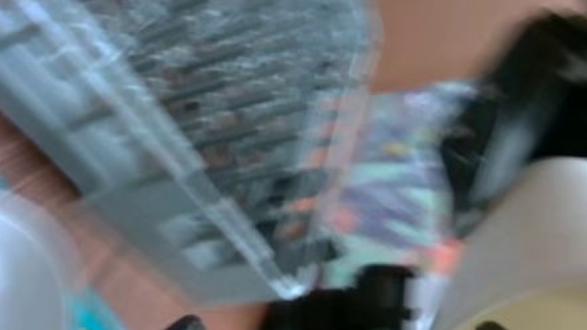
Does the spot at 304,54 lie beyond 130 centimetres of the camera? No.
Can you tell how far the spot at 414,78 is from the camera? The camera sees the spot at 414,78 at a depth of 85.3 centimetres.
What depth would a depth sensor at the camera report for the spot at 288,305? The picture puts the spot at 288,305 at a depth of 47.0 centimetres.
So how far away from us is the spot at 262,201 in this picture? Seen from the camera, the spot at 262,201 lies at a depth of 45.6 centimetres.
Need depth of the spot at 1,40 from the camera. The picture puts the spot at 1,40 at a depth of 23.5 centimetres.
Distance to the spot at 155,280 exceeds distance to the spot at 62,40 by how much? Seen from the camera, the spot at 155,280 lies further off than the spot at 62,40 by about 14.8 centimetres.
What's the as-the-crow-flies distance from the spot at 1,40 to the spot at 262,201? The spot at 1,40 and the spot at 262,201 sit about 26.8 centimetres from each other.
